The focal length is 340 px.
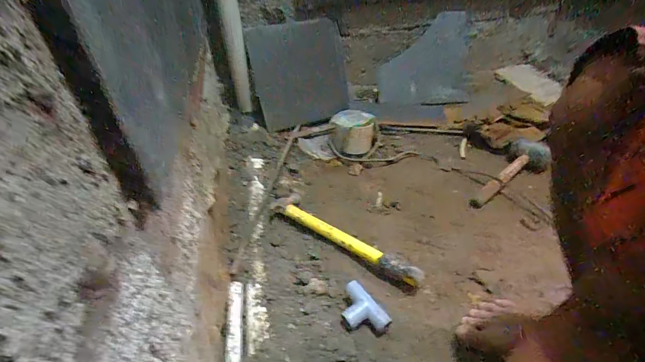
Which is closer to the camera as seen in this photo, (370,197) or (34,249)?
(34,249)

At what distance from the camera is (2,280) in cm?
15.4

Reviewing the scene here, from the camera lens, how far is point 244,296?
0.601 meters

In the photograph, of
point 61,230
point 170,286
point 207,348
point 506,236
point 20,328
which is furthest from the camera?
point 506,236

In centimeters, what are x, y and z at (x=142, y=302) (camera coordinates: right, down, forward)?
(-16.8, 11.3, 31.6)

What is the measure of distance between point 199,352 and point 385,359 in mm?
263

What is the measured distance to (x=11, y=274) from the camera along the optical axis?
15.9 cm

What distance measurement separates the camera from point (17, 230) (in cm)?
16.5

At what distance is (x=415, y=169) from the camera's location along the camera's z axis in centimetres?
86.3

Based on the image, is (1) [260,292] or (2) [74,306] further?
(1) [260,292]

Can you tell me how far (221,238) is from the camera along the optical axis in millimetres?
670

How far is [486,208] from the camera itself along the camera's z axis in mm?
746

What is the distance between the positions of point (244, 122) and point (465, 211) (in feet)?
2.228

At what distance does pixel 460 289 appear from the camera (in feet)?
1.934

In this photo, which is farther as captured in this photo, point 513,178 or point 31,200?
point 513,178

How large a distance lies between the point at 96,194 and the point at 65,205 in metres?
0.039

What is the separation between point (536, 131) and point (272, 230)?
28.44 inches

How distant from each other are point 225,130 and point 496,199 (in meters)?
0.752

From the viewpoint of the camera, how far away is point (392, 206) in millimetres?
779

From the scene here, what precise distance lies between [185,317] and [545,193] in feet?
2.398

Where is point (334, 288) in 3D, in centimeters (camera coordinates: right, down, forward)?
(2.2, 19.0, 59.9)

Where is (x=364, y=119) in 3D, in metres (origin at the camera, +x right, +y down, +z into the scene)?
(0.110, -0.160, 0.887)

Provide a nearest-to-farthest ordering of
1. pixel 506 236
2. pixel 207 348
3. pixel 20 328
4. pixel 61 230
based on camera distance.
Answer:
pixel 20 328
pixel 61 230
pixel 207 348
pixel 506 236
